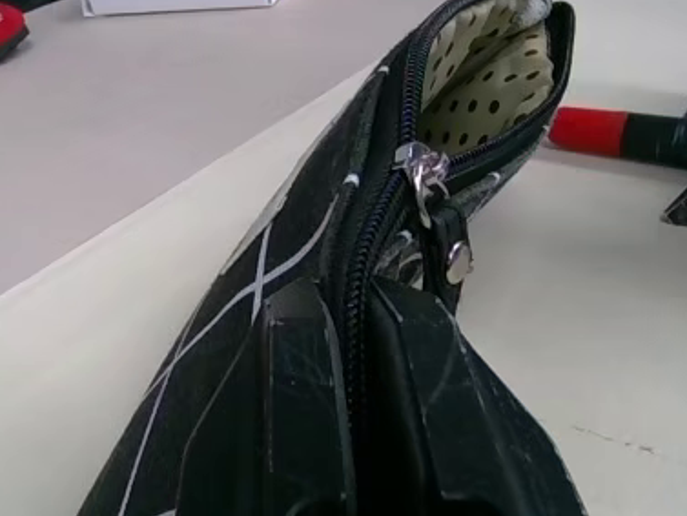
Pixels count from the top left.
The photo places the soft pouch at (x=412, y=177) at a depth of 117 mm.
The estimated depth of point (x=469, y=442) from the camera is 65 mm.
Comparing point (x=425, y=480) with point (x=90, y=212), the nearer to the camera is point (x=425, y=480).
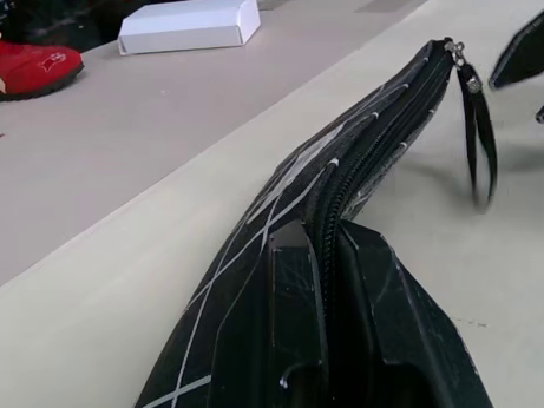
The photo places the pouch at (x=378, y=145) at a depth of 125 mm.
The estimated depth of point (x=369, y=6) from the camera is 628 mm.
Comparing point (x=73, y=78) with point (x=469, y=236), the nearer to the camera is point (x=469, y=236).
